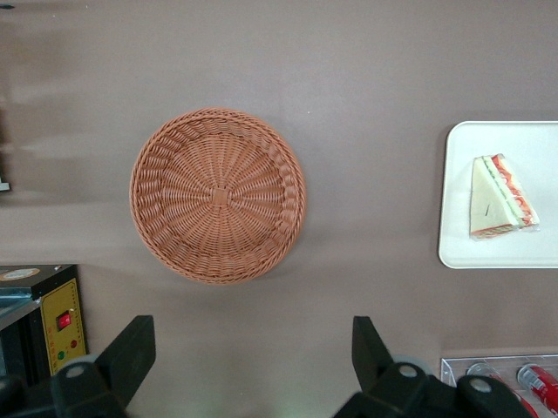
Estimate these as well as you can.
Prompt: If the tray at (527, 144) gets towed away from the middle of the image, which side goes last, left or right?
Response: Left

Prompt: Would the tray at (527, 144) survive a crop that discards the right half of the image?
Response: No

